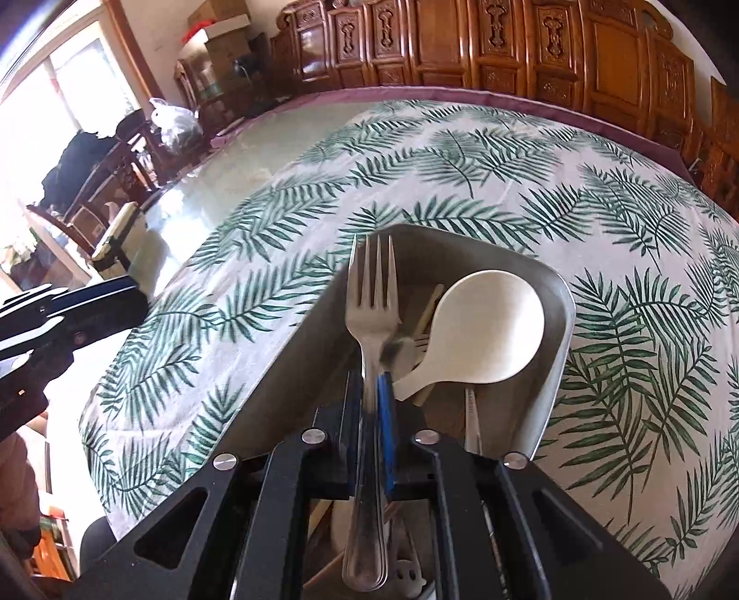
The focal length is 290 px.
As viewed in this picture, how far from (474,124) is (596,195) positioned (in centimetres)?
22.1

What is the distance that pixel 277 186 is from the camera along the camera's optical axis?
0.344 meters

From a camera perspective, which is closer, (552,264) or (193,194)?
(552,264)

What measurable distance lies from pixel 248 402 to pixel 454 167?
1.001 feet

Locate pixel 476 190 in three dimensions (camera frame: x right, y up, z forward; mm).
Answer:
(108, 121, 252)

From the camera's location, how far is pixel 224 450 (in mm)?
114

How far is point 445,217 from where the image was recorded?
0.783 feet

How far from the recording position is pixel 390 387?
0.356 feet

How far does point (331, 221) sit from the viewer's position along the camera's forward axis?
0.268m

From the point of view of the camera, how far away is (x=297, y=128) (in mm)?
496

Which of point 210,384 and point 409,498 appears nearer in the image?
point 409,498

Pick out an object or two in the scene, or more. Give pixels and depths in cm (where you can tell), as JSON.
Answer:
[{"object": "metal tray", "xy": [560, 341]}, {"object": "cream spoon", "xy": [485, 330], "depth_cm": 13.5}, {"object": "steel fork", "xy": [372, 320], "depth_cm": 14.5}]

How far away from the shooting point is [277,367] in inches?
5.20

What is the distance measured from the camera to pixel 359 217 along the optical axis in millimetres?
263

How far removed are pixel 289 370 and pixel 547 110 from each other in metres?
1.021

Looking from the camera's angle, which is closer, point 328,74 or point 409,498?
point 409,498

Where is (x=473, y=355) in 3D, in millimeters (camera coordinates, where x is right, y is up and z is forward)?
(53, -22, 136)

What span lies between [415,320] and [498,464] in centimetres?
12.6
